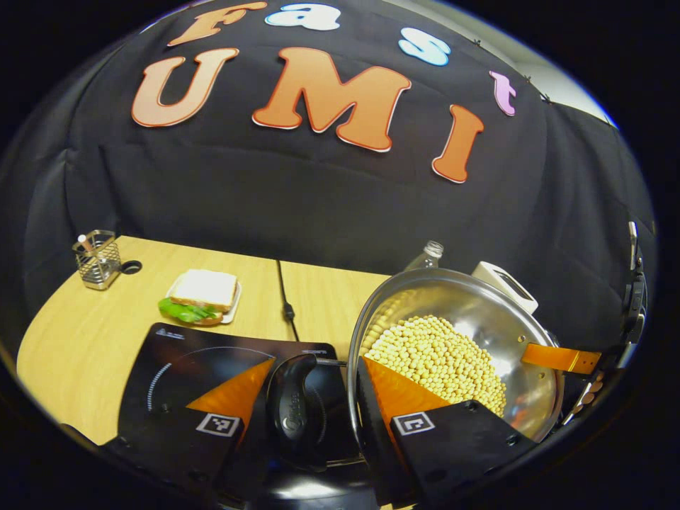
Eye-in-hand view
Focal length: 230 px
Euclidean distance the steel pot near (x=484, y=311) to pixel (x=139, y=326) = 51.3 cm.
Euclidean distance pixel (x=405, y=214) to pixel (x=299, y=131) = 40.1 cm.
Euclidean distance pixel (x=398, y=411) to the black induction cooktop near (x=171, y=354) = 27.3 cm.
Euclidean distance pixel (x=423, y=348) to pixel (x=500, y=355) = 13.1 cm.
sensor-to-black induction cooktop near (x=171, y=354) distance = 20.1 cm.
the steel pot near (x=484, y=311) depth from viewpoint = 24.1 cm.
